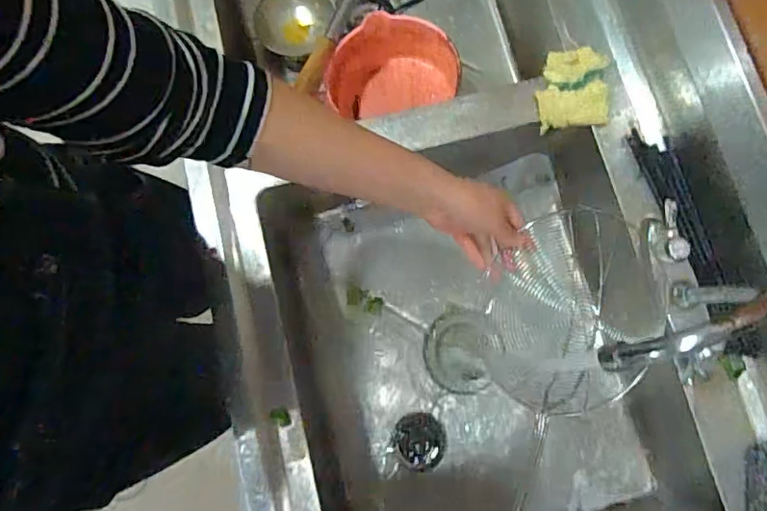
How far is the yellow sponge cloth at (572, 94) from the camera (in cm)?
65.9
